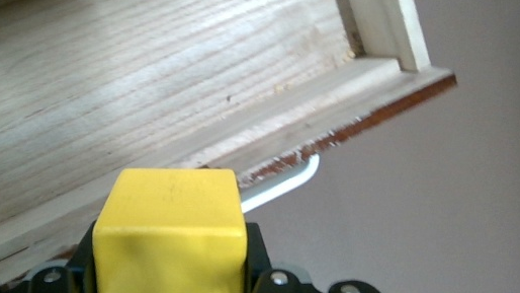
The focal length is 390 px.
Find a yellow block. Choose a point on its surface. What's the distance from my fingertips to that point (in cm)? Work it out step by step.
Where the fingertips would meet: at (178, 243), depth: about 16.4 cm
Yellow block: at (171, 230), depth: about 12.5 cm
Forward = object depth - fingertip depth = 12.5 - 16.4 = -3.9 cm
Right of the fingertips: about 0.0 cm
Down from the fingertips: about -1.8 cm
Total distance = sqrt(forward^2 + right^2 + down^2) = sqrt((-3.9)^2 + 0.0^2 + (-1.8)^2) = 4.3 cm
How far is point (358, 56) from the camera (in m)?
0.283
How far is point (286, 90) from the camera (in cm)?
27.4
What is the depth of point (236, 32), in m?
0.264
